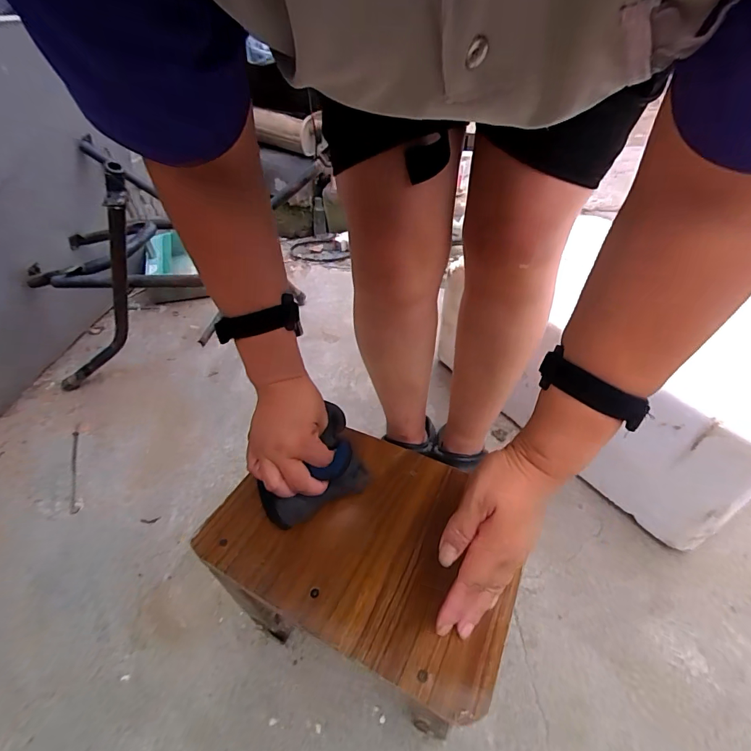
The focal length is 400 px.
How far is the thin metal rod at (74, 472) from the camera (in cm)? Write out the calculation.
Edge pixels: (75, 430), (75, 514)
Physical size: about 16.8 cm
Apparent size = 514 - 430 = 84 px
Distance = focal length * physical size / apparent size = 400 * 16.8 / 84 = 80.0 cm
